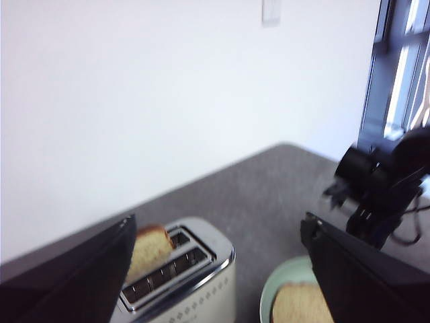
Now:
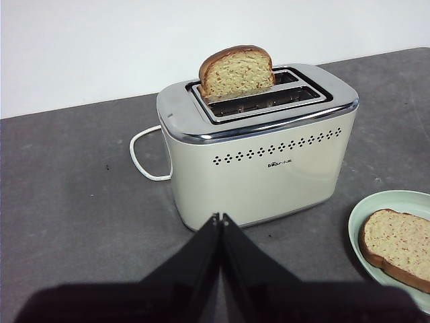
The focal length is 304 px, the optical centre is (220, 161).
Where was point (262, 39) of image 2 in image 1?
[156, 168]
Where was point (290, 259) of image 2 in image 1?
out of view
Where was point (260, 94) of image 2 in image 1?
[163, 265]
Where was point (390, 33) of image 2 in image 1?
[255, 140]
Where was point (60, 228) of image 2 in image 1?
out of view
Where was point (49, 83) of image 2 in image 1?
out of view
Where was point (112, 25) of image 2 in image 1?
[12, 192]
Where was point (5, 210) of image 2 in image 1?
out of view
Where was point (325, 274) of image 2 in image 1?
out of view
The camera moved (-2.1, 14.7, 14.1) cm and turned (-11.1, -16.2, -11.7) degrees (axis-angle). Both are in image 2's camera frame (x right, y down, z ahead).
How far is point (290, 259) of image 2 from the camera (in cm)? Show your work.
Match in image 1: out of view, so can't triangulate
Estimated depth ≈ 41.0 cm
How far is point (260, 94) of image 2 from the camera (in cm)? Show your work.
Match in image 1: (163, 265)
Lens distortion: small
Corrected for the turn = (163, 265) rotated by (11.1, 16.2, 11.7) degrees = (237, 197)
Parallax in y = 197 - 94 = 103 px
Pixels from centre = 197 - 161 = 36 px
Depth = (focal length × move down - pixels from centre × move ahead) / parallax = (304 × 14.7 - 36 × 14.1) / 103 = (4468.8 - 507.6) / 103 = 3961.2 / 103 = 38.5 cm
